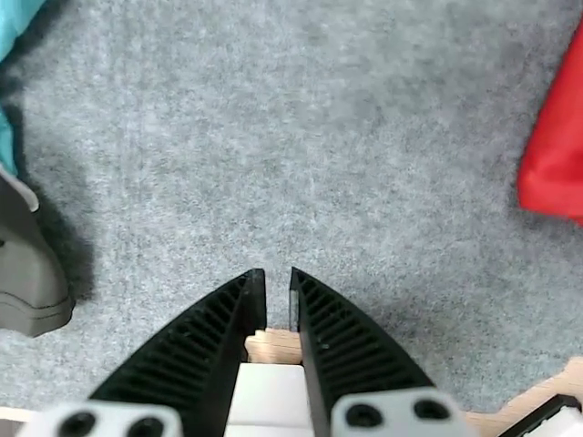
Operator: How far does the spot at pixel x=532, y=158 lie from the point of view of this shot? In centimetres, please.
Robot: 20.5 cm
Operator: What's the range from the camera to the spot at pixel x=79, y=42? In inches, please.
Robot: 7.9 in
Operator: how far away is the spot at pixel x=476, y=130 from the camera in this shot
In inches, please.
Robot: 8.5 in
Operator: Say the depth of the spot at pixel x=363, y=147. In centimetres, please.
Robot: 21.8 cm
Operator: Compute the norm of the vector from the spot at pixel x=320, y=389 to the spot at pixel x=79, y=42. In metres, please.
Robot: 0.198 m
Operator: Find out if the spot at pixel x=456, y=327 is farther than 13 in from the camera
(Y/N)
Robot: N
